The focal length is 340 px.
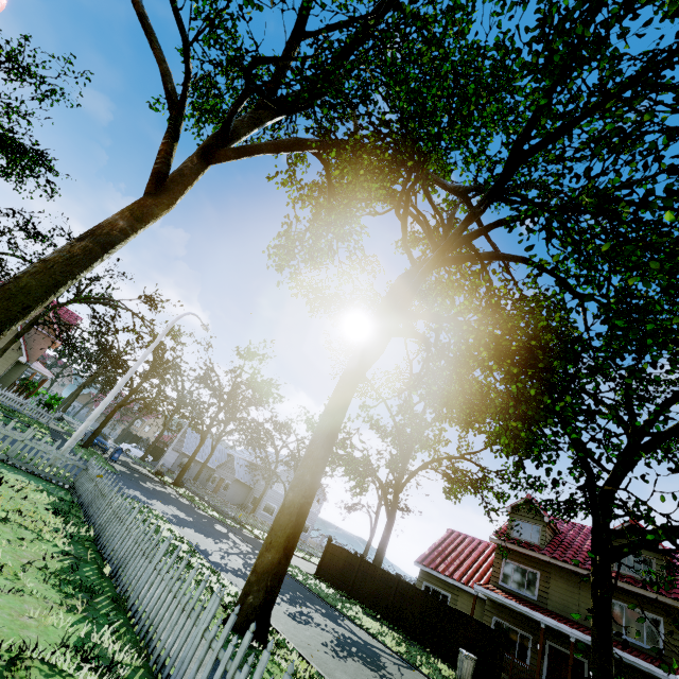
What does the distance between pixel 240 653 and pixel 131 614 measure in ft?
8.93

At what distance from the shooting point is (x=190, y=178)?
12820mm

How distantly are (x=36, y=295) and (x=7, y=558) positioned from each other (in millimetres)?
7344

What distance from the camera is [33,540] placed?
5.84 meters

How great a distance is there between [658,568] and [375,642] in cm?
1450

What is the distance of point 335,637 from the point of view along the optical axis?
1060 centimetres

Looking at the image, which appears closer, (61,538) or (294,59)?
(61,538)

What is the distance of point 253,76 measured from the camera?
746 inches

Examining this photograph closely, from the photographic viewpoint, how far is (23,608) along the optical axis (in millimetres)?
3984

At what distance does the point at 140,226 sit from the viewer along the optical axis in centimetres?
1153

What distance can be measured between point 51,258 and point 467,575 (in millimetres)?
26764

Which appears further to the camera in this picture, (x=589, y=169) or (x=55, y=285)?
(x=55, y=285)

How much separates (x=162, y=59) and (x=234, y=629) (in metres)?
17.9

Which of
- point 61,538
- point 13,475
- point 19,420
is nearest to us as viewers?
point 61,538

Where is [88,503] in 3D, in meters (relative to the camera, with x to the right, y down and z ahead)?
(-6.86, 4.48, 9.28)

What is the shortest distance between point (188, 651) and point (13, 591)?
230cm

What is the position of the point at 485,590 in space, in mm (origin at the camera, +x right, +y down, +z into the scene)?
(7869, 13534, 18312)

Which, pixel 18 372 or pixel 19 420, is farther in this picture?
pixel 18 372

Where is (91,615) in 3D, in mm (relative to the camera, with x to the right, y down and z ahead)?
(-3383, 3775, 4637)

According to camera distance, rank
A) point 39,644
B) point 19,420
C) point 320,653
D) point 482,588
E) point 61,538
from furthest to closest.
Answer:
point 19,420 > point 482,588 > point 320,653 > point 61,538 > point 39,644

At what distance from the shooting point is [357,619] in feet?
48.1

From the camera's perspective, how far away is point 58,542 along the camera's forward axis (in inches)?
251

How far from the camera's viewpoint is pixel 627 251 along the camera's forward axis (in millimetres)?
5633
